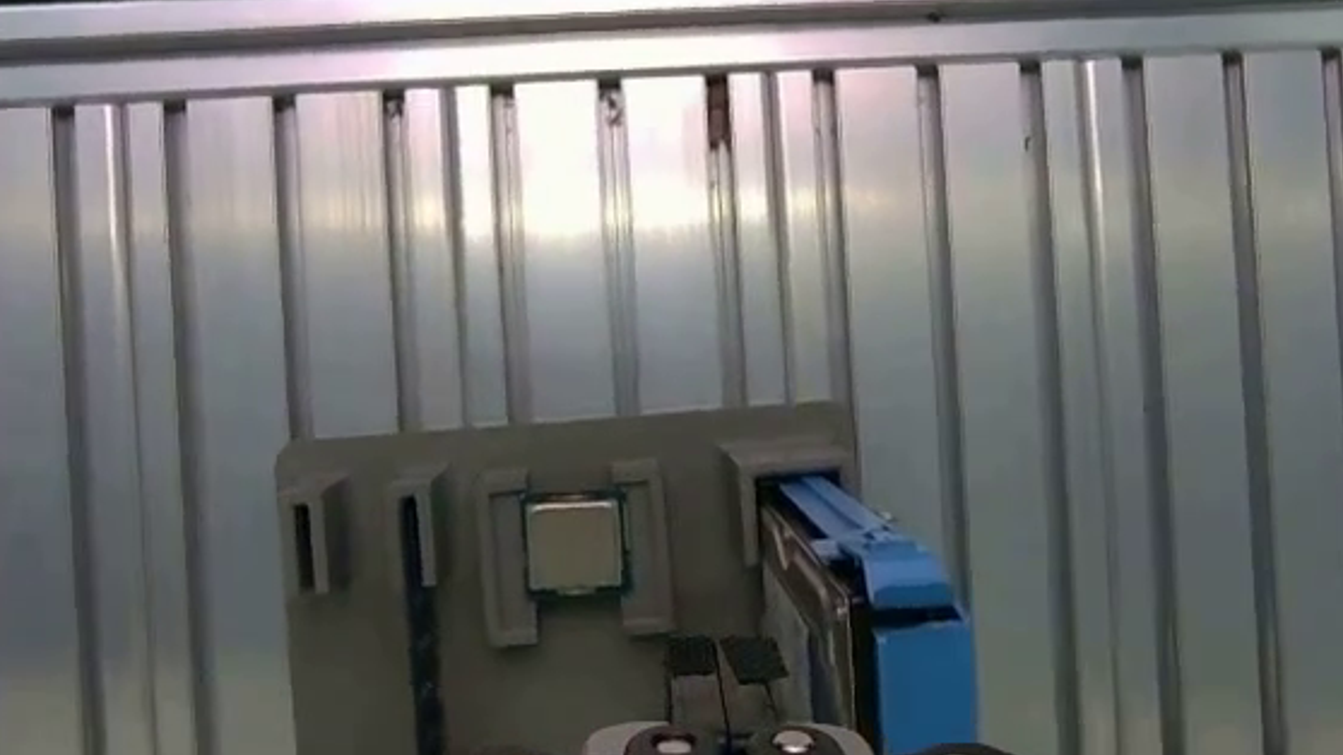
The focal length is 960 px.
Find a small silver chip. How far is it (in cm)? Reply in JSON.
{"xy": [574, 534], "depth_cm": 33.1}
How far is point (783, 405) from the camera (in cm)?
34.8
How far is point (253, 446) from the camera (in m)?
0.348
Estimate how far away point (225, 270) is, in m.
0.349
